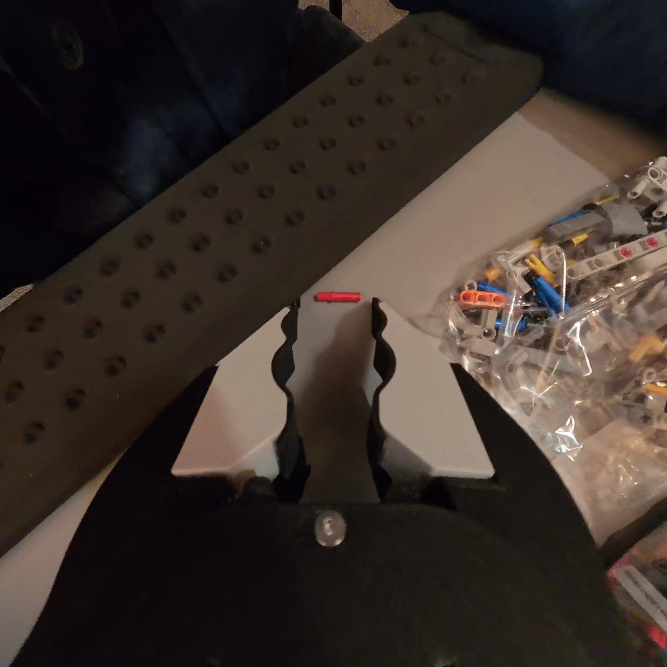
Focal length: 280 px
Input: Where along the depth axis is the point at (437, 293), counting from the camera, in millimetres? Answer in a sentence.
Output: It's 159 mm away.
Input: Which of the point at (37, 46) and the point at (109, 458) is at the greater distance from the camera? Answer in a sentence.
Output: My answer is the point at (109, 458).
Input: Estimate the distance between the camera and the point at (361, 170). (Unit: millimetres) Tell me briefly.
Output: Estimated at 150 mm.
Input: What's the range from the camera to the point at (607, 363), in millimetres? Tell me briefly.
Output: About 141 mm.
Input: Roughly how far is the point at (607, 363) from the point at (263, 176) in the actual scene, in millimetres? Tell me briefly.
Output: ~203 mm
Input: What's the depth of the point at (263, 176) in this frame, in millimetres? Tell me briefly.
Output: Roughly 152 mm from the viewpoint.
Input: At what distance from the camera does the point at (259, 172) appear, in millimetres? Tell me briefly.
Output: Looks like 153 mm.
